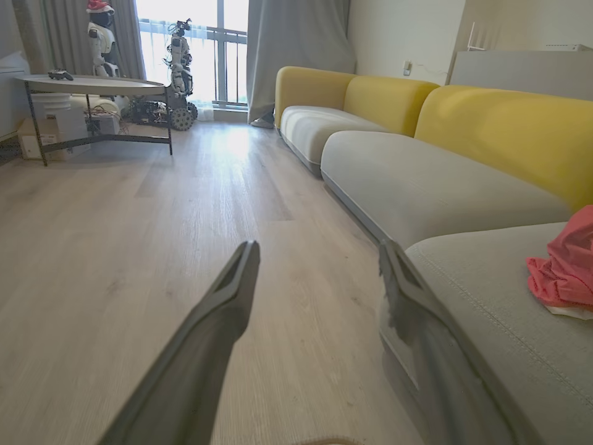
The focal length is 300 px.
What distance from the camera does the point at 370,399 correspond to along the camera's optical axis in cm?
64.4

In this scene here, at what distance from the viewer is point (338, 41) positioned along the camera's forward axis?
333.5cm

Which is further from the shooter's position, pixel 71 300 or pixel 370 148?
pixel 370 148

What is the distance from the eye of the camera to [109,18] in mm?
2725

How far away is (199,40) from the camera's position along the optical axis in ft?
11.119

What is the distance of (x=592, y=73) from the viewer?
1.091m

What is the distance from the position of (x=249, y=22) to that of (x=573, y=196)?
343.9cm

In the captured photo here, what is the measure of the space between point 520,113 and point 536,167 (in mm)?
256

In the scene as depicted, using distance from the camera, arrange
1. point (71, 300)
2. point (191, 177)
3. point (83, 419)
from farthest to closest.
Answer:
point (191, 177) > point (71, 300) > point (83, 419)

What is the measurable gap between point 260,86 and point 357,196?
246.8cm

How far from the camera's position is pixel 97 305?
0.870 m

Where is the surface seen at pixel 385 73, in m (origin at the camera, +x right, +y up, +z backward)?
(0.832, 1.413, -2.746)

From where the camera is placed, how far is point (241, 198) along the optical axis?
1608mm

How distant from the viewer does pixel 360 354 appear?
2.460ft

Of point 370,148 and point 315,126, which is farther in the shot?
point 315,126

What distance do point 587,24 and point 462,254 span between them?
5.804 feet

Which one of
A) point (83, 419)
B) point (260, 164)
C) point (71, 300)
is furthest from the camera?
point (260, 164)

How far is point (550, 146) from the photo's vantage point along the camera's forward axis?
1030 millimetres

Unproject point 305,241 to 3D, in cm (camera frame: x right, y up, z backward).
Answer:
(3.6, -7.9, -123.8)

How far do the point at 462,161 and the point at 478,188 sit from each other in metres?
0.343

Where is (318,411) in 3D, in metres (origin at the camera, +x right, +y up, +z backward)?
(0.045, -0.387, -0.623)

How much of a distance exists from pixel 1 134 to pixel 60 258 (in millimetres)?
1162

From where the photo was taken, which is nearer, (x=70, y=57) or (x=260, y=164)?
(x=260, y=164)
